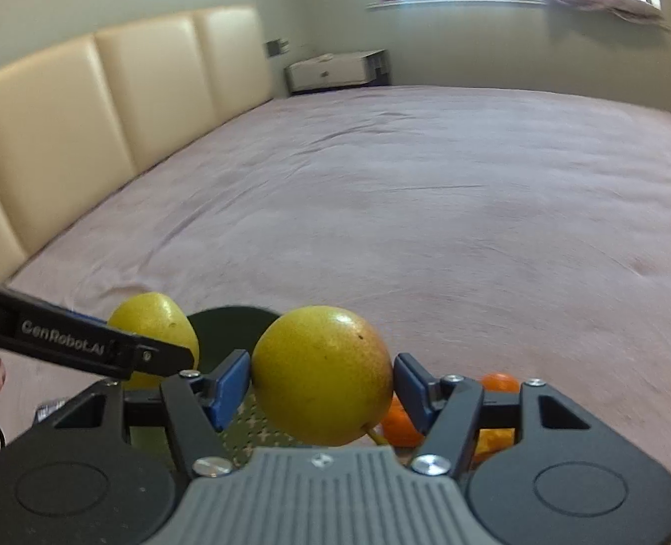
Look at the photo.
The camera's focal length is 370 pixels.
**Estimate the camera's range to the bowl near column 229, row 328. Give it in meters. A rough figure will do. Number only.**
0.36

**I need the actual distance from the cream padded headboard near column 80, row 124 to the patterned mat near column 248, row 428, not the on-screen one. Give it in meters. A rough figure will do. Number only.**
1.02

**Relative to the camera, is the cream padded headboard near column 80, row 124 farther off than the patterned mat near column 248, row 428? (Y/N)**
Y.

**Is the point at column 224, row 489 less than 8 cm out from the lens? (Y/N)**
Y.

